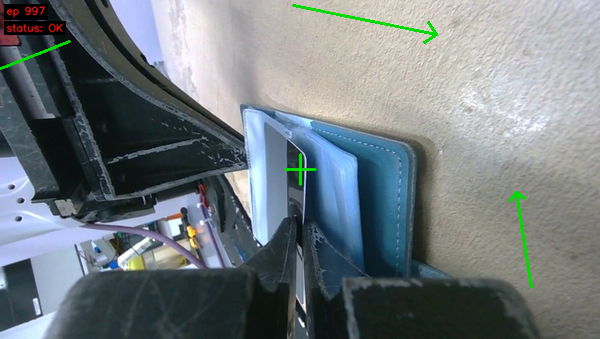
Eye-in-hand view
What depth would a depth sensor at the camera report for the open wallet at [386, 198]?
Approximately 9.8 cm
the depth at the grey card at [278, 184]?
Approximately 16.7 cm
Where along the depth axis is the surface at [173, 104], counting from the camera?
Approximately 15.6 cm
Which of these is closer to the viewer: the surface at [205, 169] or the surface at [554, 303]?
The surface at [554, 303]
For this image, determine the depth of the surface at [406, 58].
Approximately 8.5 cm
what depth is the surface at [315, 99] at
Approximately 13.3 cm
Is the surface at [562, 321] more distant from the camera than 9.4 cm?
No
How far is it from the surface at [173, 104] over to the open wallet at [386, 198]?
Approximately 11.8 cm
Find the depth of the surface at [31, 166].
Approximately 13.3 cm
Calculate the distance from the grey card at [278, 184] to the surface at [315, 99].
Approximately 5.4 cm
